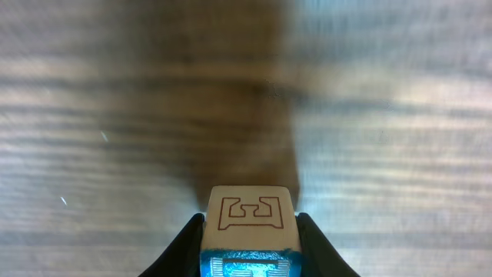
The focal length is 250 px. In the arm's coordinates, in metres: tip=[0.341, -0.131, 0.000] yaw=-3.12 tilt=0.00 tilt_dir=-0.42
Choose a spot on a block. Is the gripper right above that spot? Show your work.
Block: at (250, 241)
Going straight down, the gripper lands at: (245, 210)
Error right in the picture ≈ 0.001 m
Error up in the picture ≈ 0.012 m, after correcting for the viewing angle (in raw pixels, the point is below the landing spot)
Picture right, in the arm's axes = (cos(yaw), sin(yaw)) = (cos(-3.12), sin(-3.12)) = (-1.000, -0.022)
Picture up, in the arm's axes = (-sin(yaw), cos(yaw)) = (0.022, -1.000)
Move = error right × picture right + error up × picture up = 0.001 × (-1.000, -0.022) + 0.012 × (0.022, -1.000) = (-0.001, -0.012) m
Target = tip + move = (0.341, -0.131) + (-0.001, -0.012) = (0.340, -0.143) m
Distance to move = √((-0.001)² + (-0.012)²) = 0.012 m
Lined up (within 0.02 m)? 0.012 < 0.02, so yes
